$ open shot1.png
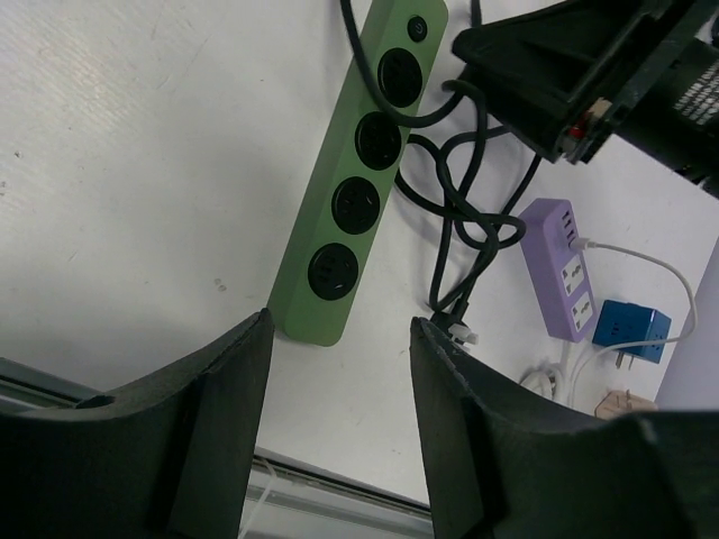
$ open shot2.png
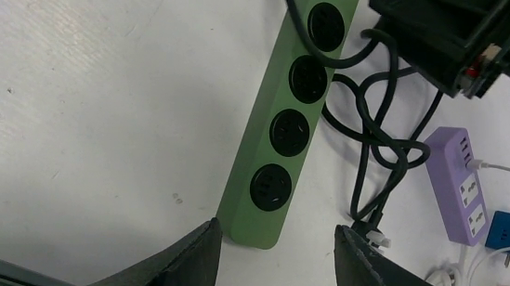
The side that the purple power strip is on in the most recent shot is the right.
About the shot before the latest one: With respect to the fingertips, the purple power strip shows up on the right side of the frame.
